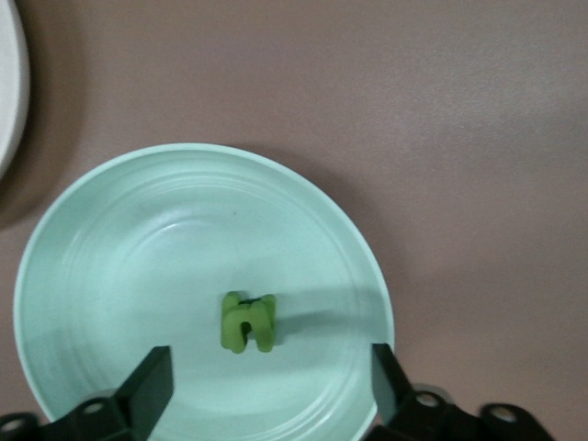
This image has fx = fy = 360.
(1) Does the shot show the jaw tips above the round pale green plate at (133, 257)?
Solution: no
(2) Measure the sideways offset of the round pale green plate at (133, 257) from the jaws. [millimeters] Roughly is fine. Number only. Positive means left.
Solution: +81
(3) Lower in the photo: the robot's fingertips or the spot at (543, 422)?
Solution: the spot at (543, 422)
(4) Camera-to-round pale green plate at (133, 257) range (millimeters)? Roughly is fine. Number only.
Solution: 202
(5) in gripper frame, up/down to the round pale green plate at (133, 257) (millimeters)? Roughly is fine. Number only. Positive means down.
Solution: -35
